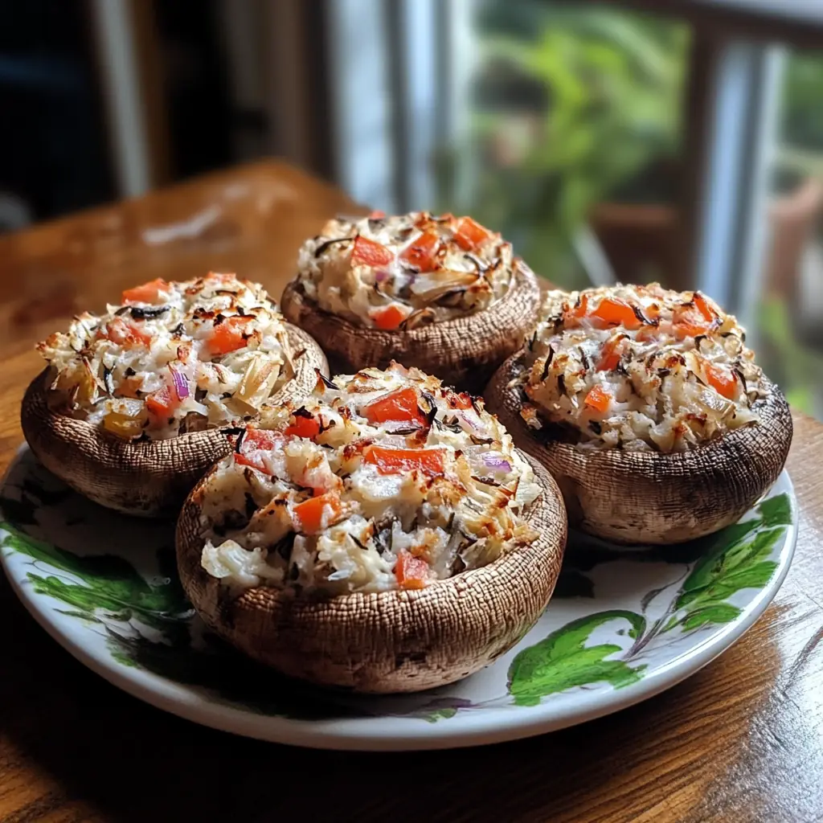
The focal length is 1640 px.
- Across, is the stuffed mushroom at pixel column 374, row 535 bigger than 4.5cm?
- yes
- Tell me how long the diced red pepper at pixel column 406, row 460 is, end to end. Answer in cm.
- 2.0cm
